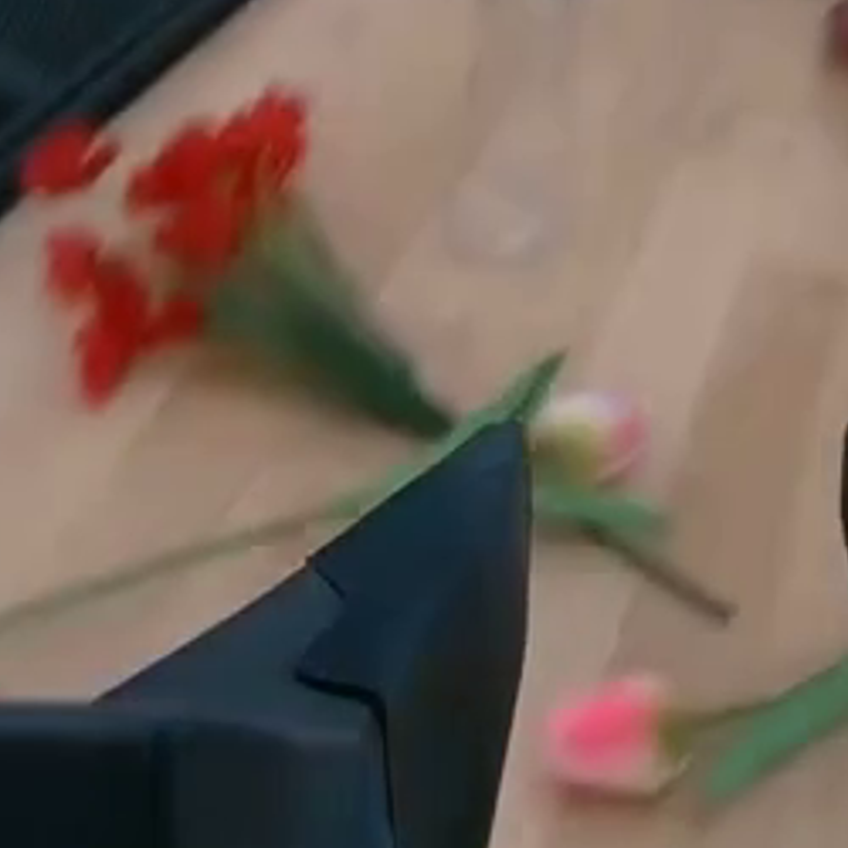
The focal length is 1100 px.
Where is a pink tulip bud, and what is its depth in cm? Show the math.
Position in the image: (612, 751)
Opposite edges: (547, 736), (666, 736)
Size in pixels = 666 − 547 = 119 px
Real size ≈ 3.5 cm
Distance from the camera = focal length × real size ÷ size in pixels = 1100 × 3.5 ÷ 119 = 32.4 cm
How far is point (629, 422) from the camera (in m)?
0.409
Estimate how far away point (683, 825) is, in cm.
33.5
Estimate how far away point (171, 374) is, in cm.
42.1
